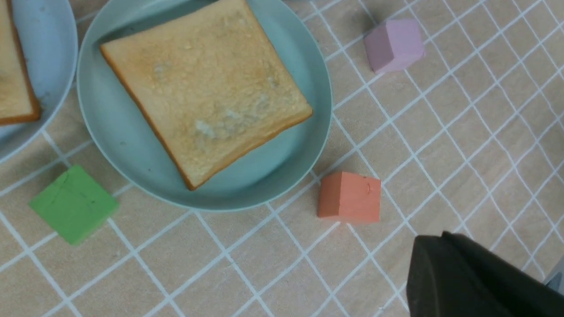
What's farther from the viewpoint: point x=11, y=98 or point x=435, y=276?
=> Point x=11, y=98 is further away.
What's farther from the viewpoint: the plate seen at x=124, y=145 or point x=494, y=184?
=> Point x=494, y=184 is further away.
What's farther from the viewpoint: point x=116, y=167 or point x=265, y=171?
=> Point x=265, y=171 is further away.
What's farther from the viewpoint: point x=366, y=16 or the orange-red cube seen at x=349, y=197?
=> Point x=366, y=16 is further away.
Calculate the distance from point x=11, y=98 to the plate seen at x=124, y=145.
=> Estimated: 72 millimetres.
Estimate the distance between the camera and point x=2, y=309.
=> It's roughly 245 millimetres from the lens.
